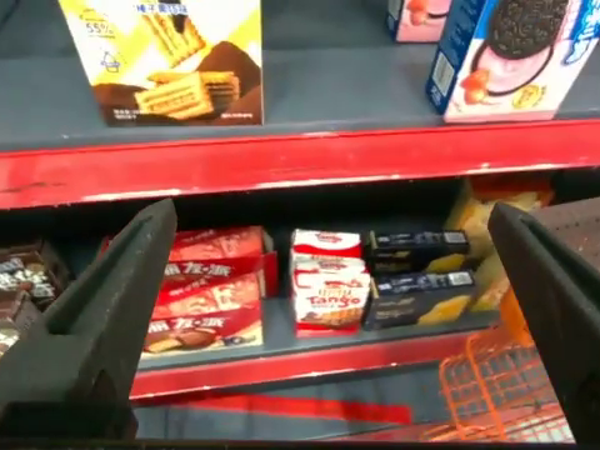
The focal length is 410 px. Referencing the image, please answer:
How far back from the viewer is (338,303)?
619 millimetres

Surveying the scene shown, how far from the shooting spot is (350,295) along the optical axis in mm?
606

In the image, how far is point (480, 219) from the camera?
72.2 centimetres

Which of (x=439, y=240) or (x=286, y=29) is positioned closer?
(x=286, y=29)

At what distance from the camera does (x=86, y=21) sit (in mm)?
246

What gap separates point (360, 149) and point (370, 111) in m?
0.03

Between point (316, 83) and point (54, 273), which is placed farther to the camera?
point (54, 273)

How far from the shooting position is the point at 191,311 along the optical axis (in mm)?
589

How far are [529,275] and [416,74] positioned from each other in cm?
31.8

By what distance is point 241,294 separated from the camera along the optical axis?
60.3 cm

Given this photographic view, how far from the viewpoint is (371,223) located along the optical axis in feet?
2.77

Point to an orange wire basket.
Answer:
[490,388]

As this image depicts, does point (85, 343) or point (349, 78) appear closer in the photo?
point (85, 343)

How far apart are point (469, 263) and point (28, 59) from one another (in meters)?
0.70

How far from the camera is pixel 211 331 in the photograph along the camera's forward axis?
0.63m

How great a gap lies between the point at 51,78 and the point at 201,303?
1.147 ft

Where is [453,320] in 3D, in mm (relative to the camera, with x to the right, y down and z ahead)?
(267, 167, 706)

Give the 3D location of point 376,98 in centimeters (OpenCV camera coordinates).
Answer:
(6.5, -10.8, 34.5)
